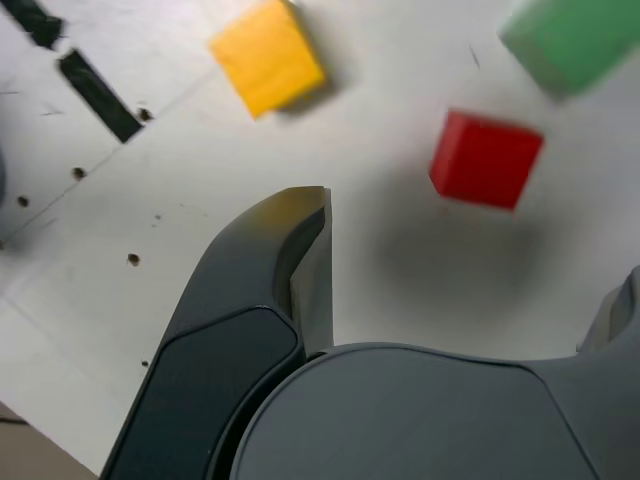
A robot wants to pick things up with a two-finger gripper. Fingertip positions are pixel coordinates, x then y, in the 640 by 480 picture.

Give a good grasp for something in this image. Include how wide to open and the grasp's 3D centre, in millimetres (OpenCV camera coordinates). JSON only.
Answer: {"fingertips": [[405, 144], [545, 170]], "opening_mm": 79, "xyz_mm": [88, -46, 216]}

